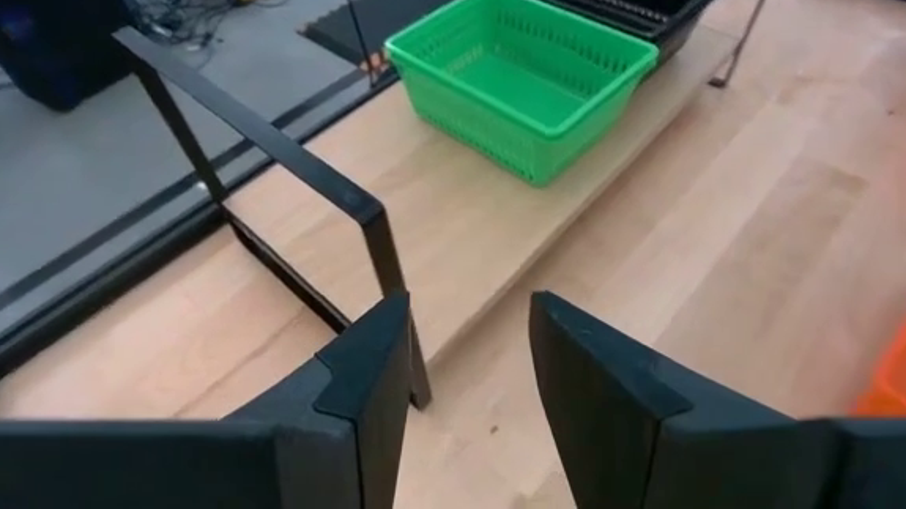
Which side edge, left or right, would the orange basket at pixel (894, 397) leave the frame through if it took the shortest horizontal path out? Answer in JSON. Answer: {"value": "right"}
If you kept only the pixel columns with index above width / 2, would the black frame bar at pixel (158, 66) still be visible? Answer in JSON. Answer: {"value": "no"}
